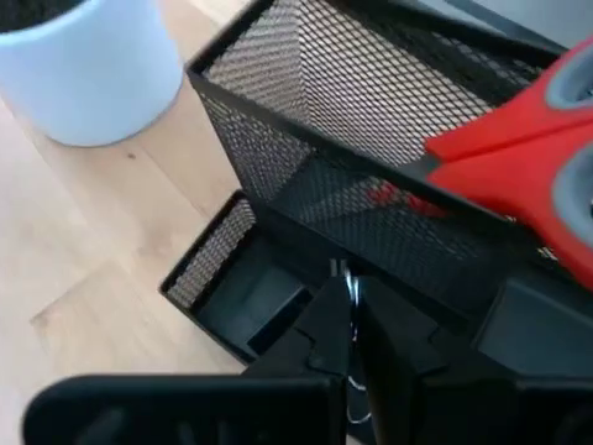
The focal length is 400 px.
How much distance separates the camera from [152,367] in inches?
6.96

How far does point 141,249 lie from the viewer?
20.5cm

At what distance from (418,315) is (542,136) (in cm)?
4.6

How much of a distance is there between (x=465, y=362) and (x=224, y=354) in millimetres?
134

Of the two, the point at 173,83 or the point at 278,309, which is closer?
the point at 278,309

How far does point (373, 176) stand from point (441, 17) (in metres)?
0.050

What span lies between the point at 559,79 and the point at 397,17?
49 mm

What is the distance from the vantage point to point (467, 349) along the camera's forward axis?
6.4 cm

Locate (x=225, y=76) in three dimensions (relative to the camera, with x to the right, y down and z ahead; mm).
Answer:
(-22, -46, 127)

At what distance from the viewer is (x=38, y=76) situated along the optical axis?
193 millimetres

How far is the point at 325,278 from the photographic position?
0.583 ft

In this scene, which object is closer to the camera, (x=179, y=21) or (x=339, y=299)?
(x=339, y=299)

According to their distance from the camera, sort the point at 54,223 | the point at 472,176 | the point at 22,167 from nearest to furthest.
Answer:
the point at 472,176 → the point at 54,223 → the point at 22,167

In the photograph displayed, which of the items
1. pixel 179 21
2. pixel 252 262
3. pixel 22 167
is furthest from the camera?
pixel 179 21

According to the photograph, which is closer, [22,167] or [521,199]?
[521,199]

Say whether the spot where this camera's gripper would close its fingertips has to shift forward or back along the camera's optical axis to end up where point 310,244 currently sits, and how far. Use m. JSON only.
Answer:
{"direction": "forward", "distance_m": 0.056}

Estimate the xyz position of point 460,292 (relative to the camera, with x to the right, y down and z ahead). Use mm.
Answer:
(55, 23, 130)

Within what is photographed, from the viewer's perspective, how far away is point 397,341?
0.069m

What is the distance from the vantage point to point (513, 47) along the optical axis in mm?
103

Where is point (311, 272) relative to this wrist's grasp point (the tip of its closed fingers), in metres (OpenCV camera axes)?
(-0.007, 0.004, 0.074)

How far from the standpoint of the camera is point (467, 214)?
91mm

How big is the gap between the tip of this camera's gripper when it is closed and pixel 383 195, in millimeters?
28

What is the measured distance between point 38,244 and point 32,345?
0.054m

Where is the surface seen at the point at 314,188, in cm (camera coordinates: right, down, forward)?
(0.6, -1.1, 12.9)

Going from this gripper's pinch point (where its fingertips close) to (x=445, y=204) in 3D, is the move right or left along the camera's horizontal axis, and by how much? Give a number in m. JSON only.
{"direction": "right", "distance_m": 0.021}

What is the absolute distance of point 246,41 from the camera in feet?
0.419

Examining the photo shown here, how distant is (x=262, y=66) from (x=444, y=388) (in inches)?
4.79
